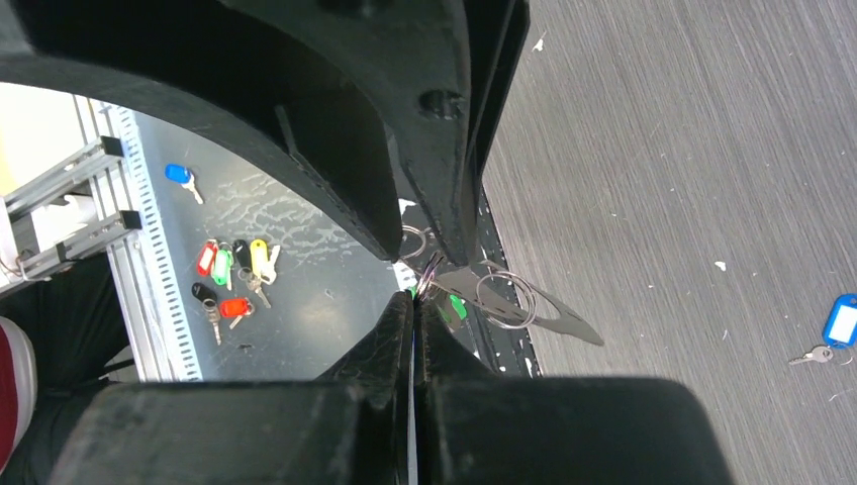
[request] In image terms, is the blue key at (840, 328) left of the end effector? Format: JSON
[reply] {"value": false}
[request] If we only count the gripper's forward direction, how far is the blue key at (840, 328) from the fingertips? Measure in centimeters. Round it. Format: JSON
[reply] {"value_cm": 10}
